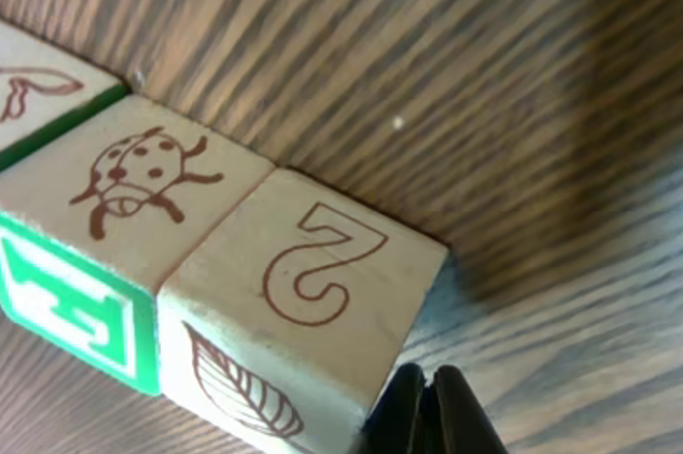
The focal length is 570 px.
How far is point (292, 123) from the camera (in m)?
0.087
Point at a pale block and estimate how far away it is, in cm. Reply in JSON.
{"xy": [289, 302], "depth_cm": 7.6}
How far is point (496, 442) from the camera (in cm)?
6.6
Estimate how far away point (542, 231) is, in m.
0.083
